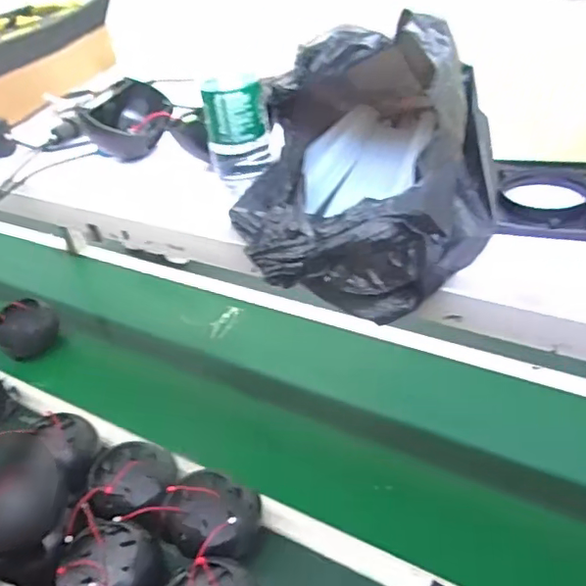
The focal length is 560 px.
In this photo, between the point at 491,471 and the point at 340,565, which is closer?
the point at 340,565

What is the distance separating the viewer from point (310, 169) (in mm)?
601

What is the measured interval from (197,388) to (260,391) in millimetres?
151

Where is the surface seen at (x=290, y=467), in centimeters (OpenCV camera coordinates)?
(-0.5, 38.4, 123.2)

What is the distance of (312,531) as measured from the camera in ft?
2.667

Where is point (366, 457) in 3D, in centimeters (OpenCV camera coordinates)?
(15.3, 34.0, 116.1)

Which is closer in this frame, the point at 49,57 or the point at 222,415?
the point at 49,57

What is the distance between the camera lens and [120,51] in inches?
46.21

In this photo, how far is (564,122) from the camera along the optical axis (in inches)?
23.40

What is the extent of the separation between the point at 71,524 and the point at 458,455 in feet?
2.194

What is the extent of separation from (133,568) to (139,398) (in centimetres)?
61.0

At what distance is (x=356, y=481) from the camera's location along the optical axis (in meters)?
1.167

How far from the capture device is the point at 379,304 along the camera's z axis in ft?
1.523

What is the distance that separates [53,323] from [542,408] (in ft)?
3.211

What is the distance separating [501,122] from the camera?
67.9cm

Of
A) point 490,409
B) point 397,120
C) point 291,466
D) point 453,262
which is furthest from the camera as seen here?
point 291,466

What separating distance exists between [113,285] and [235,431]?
0.498 metres

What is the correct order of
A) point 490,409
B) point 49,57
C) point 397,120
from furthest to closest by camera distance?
point 490,409 → point 49,57 → point 397,120

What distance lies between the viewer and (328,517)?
119.1 cm

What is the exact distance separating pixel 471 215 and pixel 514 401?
68.3cm

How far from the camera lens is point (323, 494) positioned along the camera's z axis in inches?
47.09

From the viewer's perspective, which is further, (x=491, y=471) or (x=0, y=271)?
(x=0, y=271)

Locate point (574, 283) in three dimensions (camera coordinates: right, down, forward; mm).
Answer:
(235, -8, 468)
